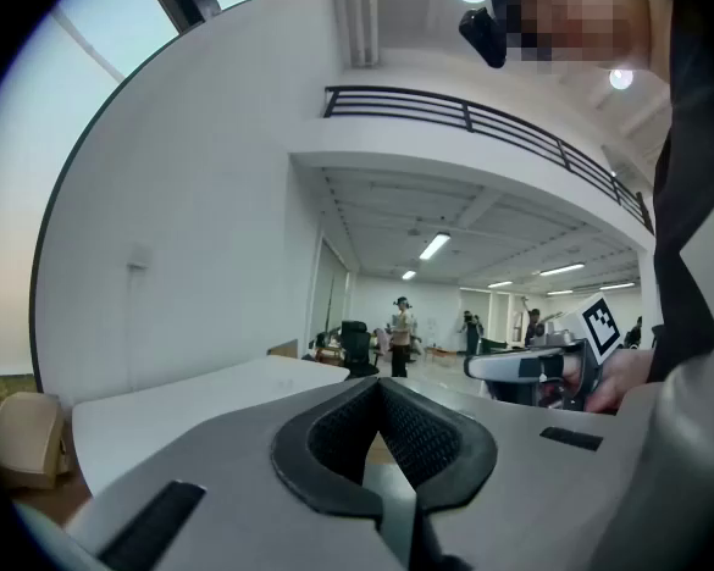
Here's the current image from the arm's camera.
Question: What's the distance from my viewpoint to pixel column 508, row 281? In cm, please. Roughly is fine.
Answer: 441

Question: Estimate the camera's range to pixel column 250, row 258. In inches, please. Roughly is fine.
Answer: 47

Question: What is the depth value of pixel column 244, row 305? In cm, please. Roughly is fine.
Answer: 119

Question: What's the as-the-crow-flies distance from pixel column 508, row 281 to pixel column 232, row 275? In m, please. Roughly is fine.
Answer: 6.19

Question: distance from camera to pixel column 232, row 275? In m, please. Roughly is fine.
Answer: 1.05

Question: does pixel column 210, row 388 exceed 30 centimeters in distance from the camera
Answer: Yes.

